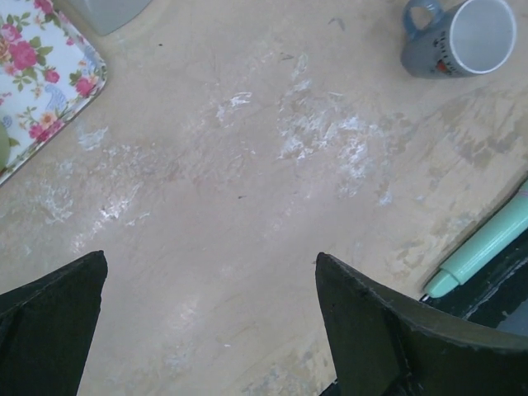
Decreasing the gripper's distance from the small mug seen at 461,47 requires a lateral move to the right.
To reach the tray seen at 24,66, the small mug seen at 461,47 would have to move horizontally in the image, toward the left.
